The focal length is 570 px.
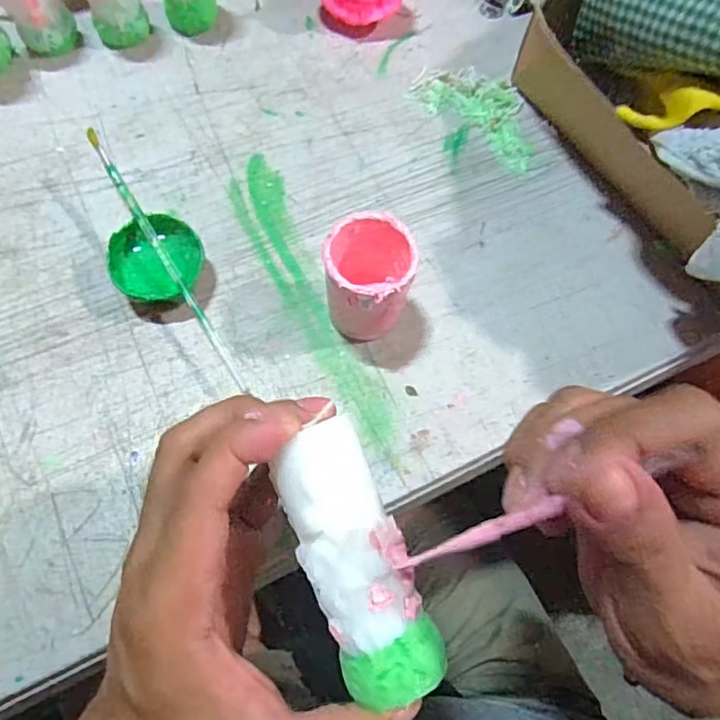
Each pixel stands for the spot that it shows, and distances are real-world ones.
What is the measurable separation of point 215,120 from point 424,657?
0.374 m

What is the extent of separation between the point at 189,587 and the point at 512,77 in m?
0.430

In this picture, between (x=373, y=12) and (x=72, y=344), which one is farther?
(x=373, y=12)

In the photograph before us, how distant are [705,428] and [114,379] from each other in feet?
0.959

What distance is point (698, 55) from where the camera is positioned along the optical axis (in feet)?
1.031

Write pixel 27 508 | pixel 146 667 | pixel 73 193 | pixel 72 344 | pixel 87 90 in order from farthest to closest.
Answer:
pixel 87 90, pixel 73 193, pixel 72 344, pixel 27 508, pixel 146 667

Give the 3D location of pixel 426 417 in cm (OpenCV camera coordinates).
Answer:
(3.9, 3.4, 33.1)

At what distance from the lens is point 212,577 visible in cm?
19.4

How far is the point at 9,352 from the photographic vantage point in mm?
330

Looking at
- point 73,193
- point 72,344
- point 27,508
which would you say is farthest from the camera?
point 73,193

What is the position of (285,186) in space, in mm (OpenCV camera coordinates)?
(-51, -120, 390)

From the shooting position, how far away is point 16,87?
1.372 feet

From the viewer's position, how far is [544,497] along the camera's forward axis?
0.579ft

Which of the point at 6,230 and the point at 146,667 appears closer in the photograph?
the point at 146,667

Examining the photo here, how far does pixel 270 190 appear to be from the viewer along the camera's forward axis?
38.9 centimetres

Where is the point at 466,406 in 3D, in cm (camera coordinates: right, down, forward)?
(6.3, 2.7, 33.3)

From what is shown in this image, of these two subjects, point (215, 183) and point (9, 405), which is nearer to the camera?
point (9, 405)

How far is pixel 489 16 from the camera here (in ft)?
1.591

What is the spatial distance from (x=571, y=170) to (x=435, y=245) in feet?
0.402

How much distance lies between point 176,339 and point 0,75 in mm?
269

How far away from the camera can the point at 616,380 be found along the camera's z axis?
0.351 m

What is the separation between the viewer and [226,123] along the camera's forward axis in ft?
1.352

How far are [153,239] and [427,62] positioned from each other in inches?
10.49
